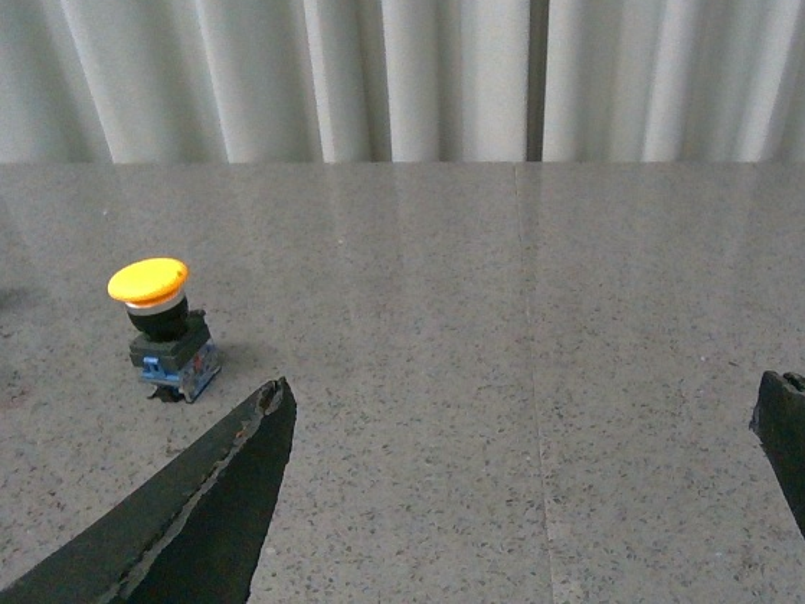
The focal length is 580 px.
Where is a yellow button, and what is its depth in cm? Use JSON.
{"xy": [151, 280], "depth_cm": 29.4}
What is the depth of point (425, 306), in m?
0.415
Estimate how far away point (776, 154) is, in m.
0.690
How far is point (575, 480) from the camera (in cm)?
28.1
